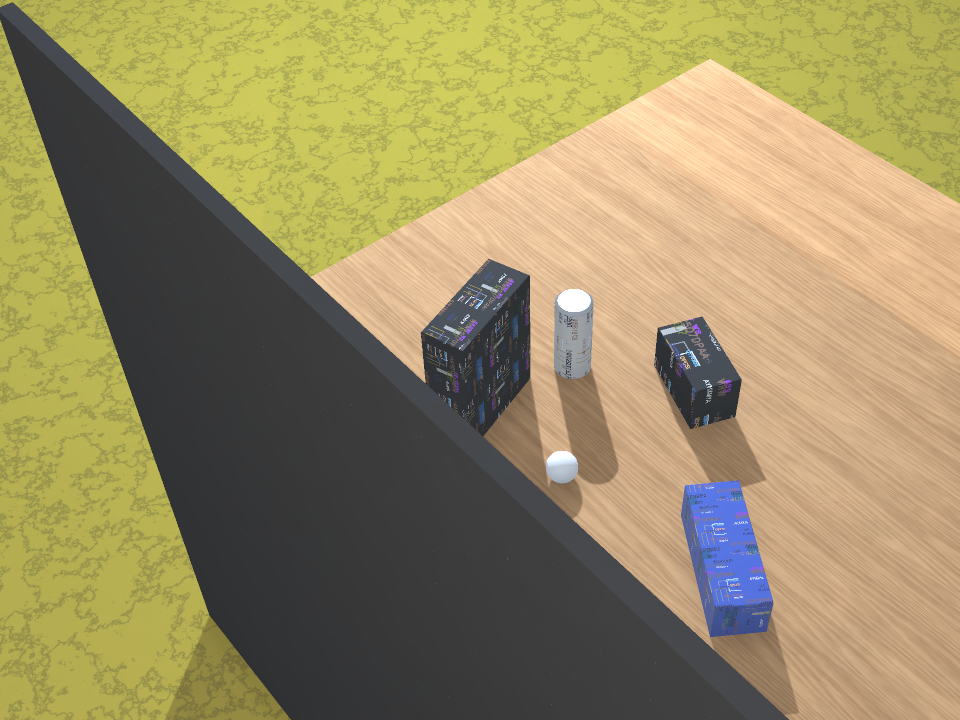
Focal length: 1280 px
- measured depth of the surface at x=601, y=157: 216 cm.
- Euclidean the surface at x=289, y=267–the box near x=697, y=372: 76 cm.
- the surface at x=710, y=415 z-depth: 174 cm.
